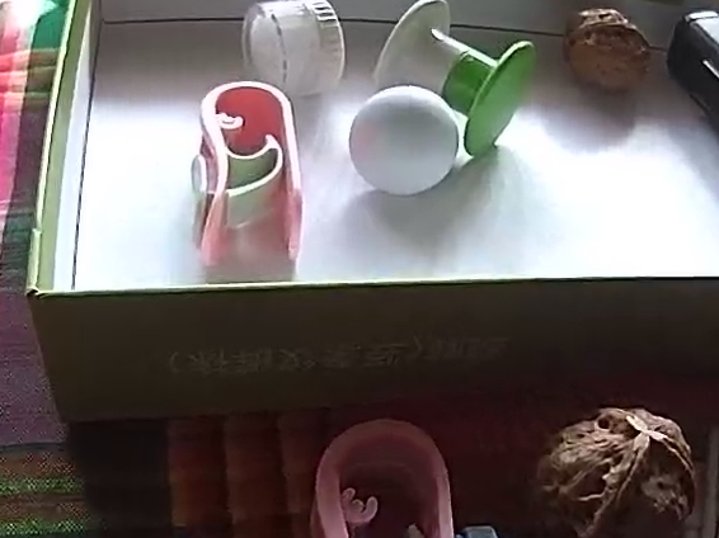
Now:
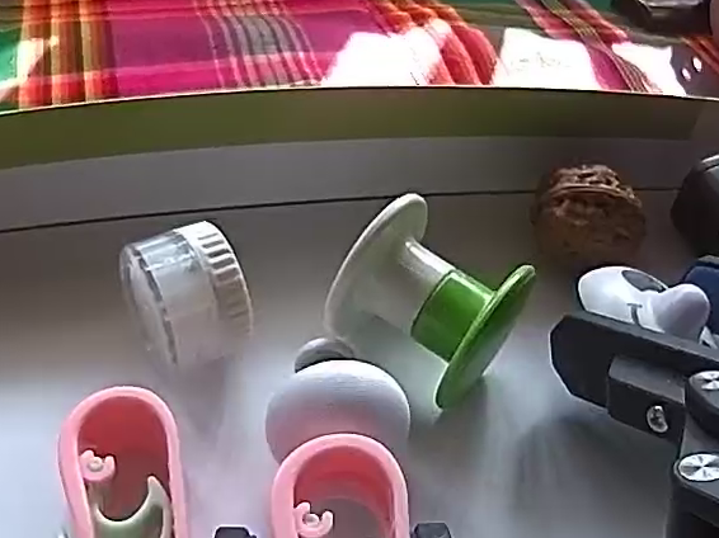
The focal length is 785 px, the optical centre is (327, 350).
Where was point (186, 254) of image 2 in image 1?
[300, 9]
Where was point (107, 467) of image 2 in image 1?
[237, 123]
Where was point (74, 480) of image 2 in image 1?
[212, 127]
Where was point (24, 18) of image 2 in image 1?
out of view
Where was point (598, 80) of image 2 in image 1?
out of view
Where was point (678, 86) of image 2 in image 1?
out of view
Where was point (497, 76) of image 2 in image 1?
out of view
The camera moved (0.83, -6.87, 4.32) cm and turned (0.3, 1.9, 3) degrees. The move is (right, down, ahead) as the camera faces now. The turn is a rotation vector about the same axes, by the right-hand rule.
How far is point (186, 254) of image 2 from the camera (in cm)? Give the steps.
Match in image 1: (300, 9)
Lens distortion: too large to triangulate
Estimated depth ≈ 14.5 cm
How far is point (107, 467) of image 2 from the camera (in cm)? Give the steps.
Match in image 1: (237, 123)
Lens distortion: too large to triangulate
Estimated depth ≈ 12.7 cm
